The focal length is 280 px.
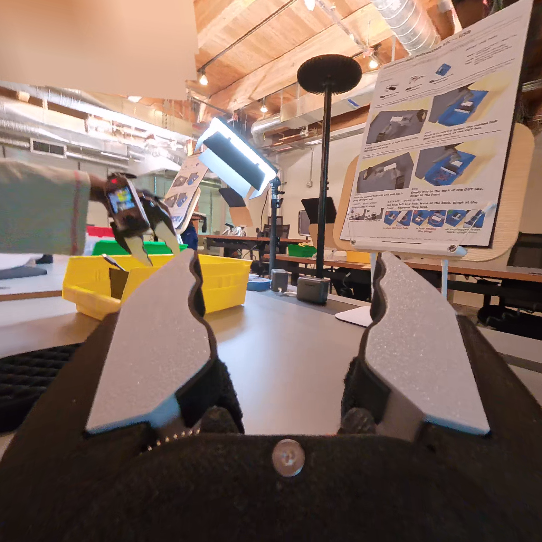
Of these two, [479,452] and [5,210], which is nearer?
[479,452]

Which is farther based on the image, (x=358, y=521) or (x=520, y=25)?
(x=520, y=25)

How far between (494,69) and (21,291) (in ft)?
3.316

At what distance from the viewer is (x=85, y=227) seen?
0.432 meters

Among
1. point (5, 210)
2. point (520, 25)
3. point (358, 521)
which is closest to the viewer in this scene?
point (358, 521)

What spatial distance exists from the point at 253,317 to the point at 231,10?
11.311 ft

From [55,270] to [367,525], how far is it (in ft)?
3.698

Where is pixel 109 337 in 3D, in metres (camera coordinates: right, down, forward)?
(-0.045, 0.019, 0.081)

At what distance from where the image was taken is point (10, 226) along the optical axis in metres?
0.381

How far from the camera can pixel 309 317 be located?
57.3 centimetres

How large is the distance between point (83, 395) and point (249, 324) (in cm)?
45.8

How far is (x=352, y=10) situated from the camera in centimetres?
300.3

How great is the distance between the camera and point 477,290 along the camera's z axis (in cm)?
149.3

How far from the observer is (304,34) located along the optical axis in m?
3.438

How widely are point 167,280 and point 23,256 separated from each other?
94.5cm

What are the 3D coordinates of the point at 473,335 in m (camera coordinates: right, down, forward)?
(0.059, 0.019, 0.077)

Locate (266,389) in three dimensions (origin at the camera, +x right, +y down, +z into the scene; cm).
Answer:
(-0.3, 12.6, 29.8)

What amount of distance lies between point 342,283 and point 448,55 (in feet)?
5.422

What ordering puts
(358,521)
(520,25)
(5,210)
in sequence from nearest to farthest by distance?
(358,521)
(5,210)
(520,25)

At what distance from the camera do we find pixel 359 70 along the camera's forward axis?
5.336ft

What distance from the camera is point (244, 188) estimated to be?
1155mm

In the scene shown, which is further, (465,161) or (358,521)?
(465,161)

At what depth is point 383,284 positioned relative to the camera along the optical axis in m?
0.098
